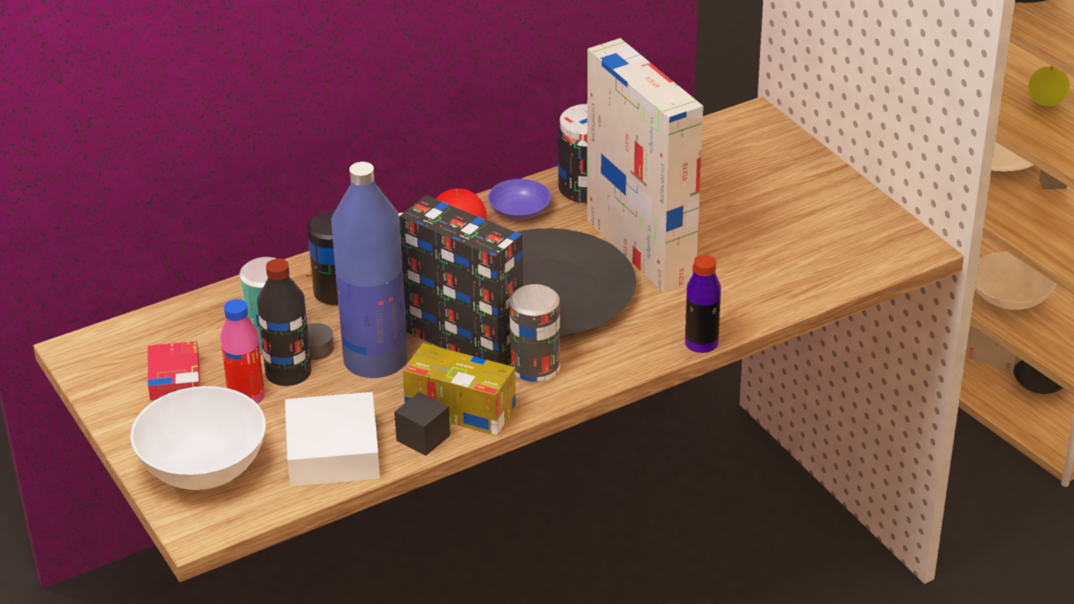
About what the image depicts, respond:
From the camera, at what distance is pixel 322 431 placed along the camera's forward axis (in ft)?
9.096

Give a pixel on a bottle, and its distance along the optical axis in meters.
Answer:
[242,352], 2.827 meters

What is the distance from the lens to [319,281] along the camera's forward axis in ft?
9.954

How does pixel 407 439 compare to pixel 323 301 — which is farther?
pixel 323 301

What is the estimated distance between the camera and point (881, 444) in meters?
3.502

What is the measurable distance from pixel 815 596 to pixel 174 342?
3.792 feet

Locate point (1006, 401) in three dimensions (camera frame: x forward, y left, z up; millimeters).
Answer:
(3859, -834, -176)

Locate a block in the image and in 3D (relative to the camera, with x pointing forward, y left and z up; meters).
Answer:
[422,423], at (2.778, 0.147, -0.155)

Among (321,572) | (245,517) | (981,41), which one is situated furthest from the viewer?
(321,572)

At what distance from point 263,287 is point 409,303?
0.722ft

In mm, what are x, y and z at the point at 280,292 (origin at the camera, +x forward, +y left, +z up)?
(2837, 335, 13)

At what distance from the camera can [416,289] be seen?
2.944 metres

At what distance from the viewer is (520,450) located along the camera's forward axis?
12.454 ft

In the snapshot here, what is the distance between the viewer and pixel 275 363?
289.6 centimetres

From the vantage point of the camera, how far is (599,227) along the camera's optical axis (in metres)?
3.182

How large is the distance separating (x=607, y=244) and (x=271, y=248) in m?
0.589

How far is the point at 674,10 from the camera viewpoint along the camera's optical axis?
3.582 m

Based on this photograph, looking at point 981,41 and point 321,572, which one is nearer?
point 981,41

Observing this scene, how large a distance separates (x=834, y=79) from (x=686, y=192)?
1.394 ft
